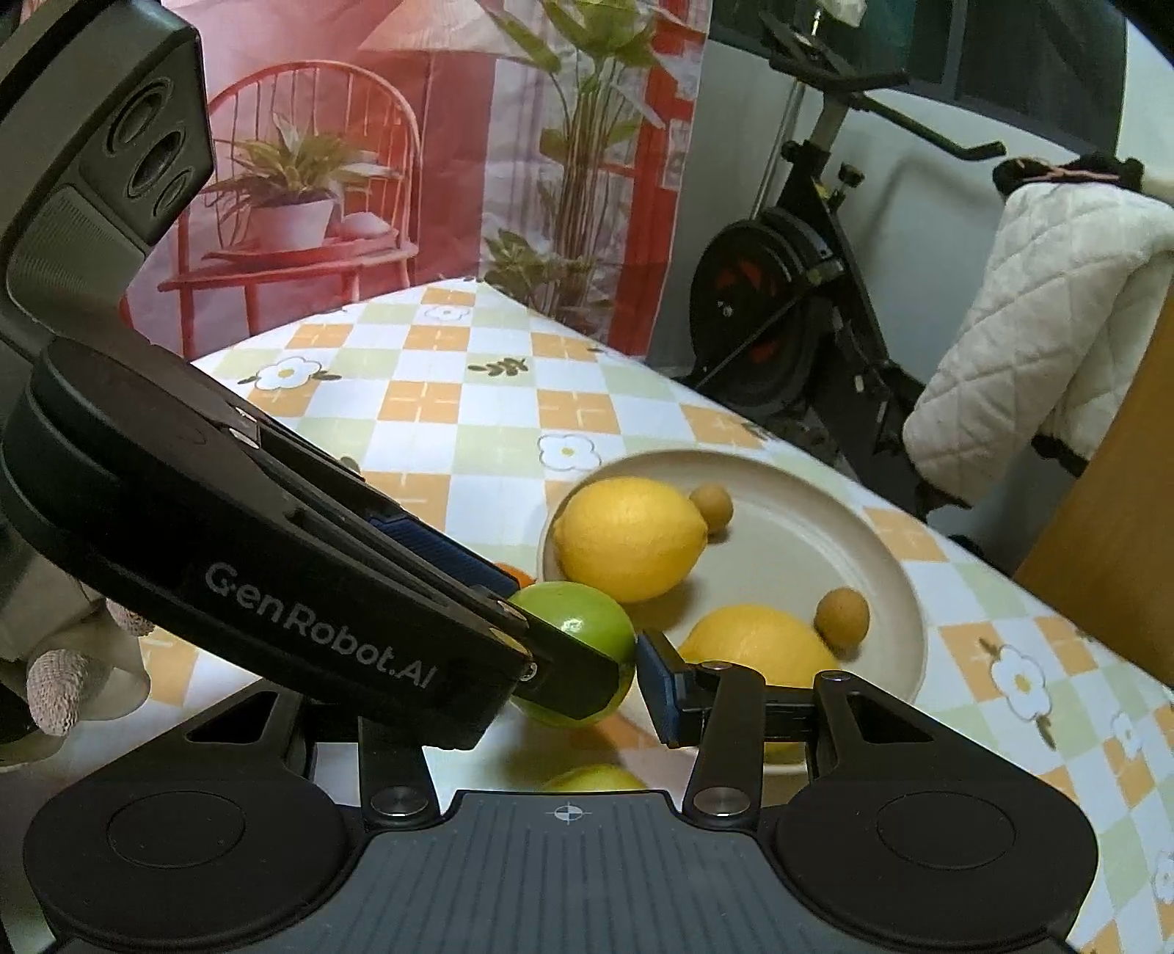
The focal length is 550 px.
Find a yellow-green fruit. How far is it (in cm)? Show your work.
Pixel: (629, 538)
Edge pixels: (565, 507), (693, 566)
Size in the image = √((693 - 565)² + (566 - 507)²) = 141 px
True size ≈ 6.1 cm
Distance = focal length · true size / size in the image = 550 · 6.1 / 141 = 23.8 cm
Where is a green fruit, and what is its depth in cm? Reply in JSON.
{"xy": [580, 610], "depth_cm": 14.7}
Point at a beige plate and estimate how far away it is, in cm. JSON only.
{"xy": [792, 544], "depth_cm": 28.9}
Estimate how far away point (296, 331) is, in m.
0.45
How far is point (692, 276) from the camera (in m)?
1.38
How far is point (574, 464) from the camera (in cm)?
33.6
